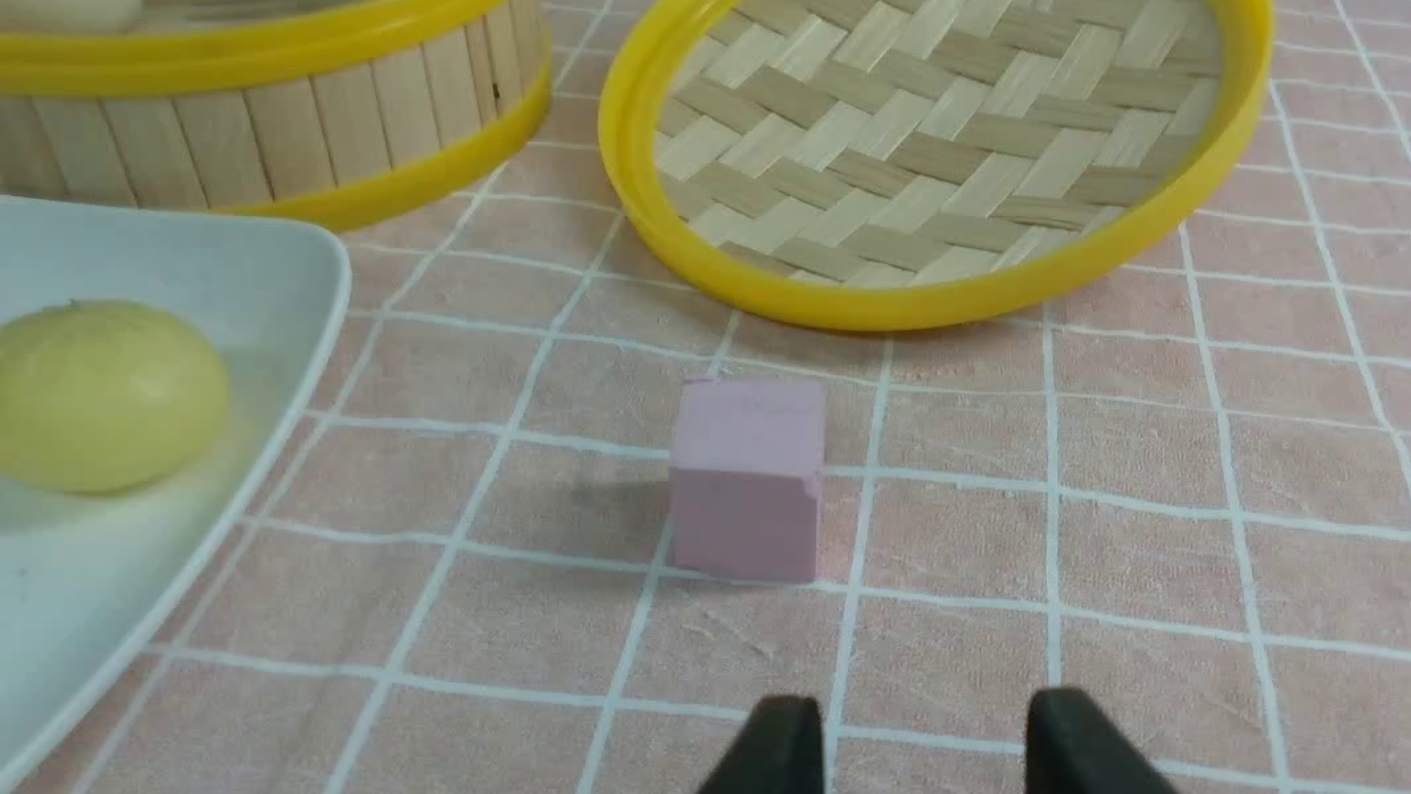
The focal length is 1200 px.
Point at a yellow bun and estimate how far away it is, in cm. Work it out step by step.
Position in the image: (106, 394)
Edges: (115, 300), (115, 495)
Apparent size = 495 - 300 = 195 px
Real size ~ 4.5 cm
Depth = focal length * real size / apparent size = 1200 * 4.5 / 195 = 27.7 cm
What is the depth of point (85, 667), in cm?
25.1
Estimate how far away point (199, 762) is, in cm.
24.4
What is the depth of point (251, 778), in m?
0.242
